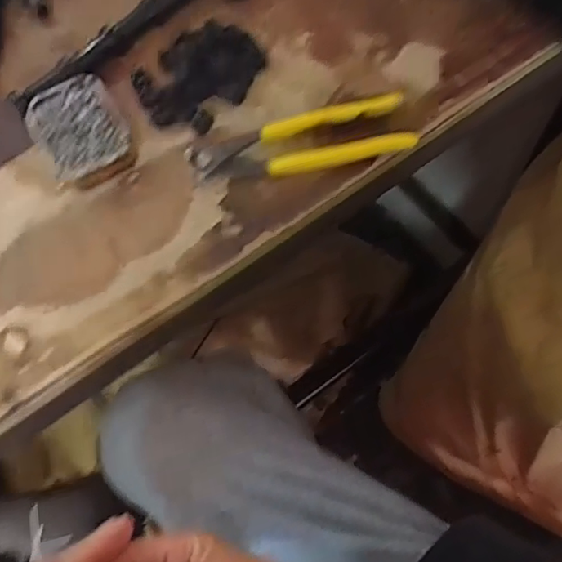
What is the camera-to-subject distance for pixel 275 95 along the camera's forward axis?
1.505 feet

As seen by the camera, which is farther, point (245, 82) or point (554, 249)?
point (554, 249)

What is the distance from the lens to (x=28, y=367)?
0.380 m

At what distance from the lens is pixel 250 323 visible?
109.7 cm

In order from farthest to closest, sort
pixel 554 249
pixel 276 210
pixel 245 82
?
pixel 554 249 → pixel 245 82 → pixel 276 210

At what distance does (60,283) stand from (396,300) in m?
0.776

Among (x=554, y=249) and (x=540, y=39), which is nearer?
(x=540, y=39)

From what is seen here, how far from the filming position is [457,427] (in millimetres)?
789

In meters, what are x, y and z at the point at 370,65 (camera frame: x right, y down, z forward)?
(0.072, -0.172, 0.464)

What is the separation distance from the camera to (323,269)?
1.031 metres

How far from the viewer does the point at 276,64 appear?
467mm

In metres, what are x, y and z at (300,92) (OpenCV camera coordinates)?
(0.015, -0.149, 0.459)

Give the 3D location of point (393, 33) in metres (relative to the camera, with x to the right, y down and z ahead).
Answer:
(0.092, -0.202, 0.473)

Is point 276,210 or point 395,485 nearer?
point 276,210

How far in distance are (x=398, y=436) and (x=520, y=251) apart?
0.550m

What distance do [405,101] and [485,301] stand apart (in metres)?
0.266

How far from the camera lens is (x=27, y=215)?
430mm

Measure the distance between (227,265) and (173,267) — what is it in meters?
0.038

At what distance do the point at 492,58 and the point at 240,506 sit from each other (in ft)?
1.279

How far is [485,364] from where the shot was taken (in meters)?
0.636

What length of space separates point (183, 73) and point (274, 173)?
0.113 metres

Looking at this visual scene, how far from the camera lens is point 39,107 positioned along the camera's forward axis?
0.445 metres

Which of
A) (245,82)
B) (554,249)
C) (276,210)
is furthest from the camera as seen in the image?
(554,249)
